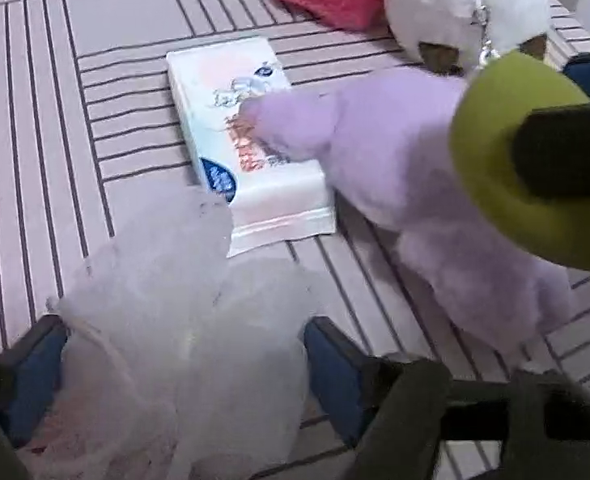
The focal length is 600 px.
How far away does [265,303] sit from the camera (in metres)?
0.15

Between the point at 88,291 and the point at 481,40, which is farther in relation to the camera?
the point at 481,40

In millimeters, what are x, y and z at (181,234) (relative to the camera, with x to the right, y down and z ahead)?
(-29, -1, 154)

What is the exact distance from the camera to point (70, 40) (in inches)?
9.95

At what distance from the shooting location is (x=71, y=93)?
0.23m

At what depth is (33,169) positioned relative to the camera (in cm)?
20.8

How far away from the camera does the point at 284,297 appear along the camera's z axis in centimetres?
15.5

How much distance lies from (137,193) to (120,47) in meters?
0.09

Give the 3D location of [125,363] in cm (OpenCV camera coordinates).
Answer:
(-3.9, 2.9, 13.6)

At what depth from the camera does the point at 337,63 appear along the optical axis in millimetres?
262

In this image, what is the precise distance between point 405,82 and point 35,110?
14.5 centimetres

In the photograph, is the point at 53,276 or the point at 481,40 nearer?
the point at 53,276

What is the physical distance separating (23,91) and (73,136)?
0.04m

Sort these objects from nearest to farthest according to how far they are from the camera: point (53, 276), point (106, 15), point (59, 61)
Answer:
1. point (53, 276)
2. point (59, 61)
3. point (106, 15)

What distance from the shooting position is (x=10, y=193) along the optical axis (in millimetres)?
200

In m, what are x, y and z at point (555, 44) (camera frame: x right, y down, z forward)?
(0.147, -0.101, 0.297)

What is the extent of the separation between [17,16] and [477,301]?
245 millimetres

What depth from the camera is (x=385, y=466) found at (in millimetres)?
74

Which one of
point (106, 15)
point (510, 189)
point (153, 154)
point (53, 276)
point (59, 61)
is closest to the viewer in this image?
point (510, 189)

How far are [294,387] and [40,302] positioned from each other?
8.8 cm

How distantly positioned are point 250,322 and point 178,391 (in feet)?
0.08

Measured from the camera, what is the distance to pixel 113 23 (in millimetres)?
263

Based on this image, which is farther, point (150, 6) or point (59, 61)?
point (150, 6)
